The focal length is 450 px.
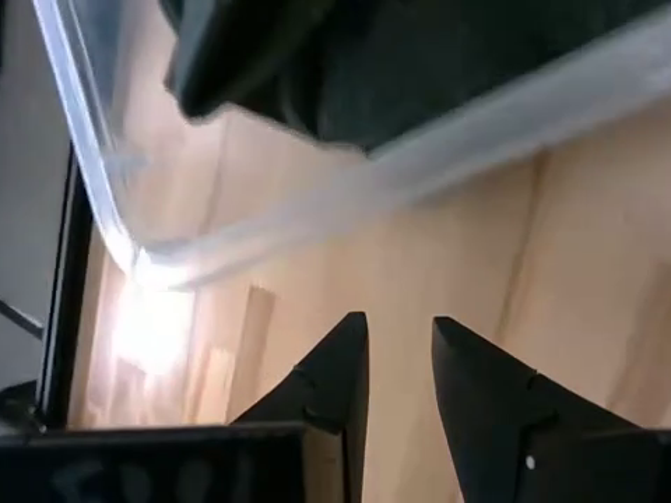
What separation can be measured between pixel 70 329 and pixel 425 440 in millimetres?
343

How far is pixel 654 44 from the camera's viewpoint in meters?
0.192

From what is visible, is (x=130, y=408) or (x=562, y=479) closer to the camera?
(x=562, y=479)

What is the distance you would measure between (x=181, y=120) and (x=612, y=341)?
1.037 ft

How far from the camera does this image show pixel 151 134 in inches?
14.29

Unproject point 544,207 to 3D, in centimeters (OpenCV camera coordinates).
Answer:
(10.4, -2.2, 21.9)

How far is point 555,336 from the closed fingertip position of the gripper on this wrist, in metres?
0.146

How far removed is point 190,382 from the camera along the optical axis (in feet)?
1.158

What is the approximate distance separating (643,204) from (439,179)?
0.322 feet

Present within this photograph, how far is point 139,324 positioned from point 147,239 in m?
0.072

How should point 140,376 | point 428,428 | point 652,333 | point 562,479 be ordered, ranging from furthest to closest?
point 140,376
point 428,428
point 652,333
point 562,479

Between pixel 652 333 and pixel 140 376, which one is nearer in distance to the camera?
pixel 652 333

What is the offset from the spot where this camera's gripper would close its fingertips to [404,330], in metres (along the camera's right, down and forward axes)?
(0.024, 0.026, 0.151)

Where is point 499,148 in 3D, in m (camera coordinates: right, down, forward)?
(0.085, -0.053, 0.228)

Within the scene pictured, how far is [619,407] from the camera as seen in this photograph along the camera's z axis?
20.5 centimetres

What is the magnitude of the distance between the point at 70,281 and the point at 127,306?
0.071 m

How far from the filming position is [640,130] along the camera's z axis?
0.196m

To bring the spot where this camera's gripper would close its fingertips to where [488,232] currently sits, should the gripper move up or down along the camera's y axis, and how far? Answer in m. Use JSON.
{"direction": "up", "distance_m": 0.030}

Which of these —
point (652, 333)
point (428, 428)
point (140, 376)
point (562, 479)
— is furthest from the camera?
point (140, 376)

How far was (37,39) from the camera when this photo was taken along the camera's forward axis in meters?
1.943

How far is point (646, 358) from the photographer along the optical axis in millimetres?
199

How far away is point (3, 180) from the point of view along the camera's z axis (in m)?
2.124

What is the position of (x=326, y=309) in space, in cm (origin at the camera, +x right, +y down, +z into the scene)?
(-0.5, 3.7, 28.6)

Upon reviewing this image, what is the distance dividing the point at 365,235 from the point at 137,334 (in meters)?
0.227

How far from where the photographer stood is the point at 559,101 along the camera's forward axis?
0.696 feet

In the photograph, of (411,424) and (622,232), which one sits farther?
(411,424)

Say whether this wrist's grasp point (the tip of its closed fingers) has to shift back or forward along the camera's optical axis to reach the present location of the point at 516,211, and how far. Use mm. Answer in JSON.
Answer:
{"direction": "forward", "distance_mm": 117}
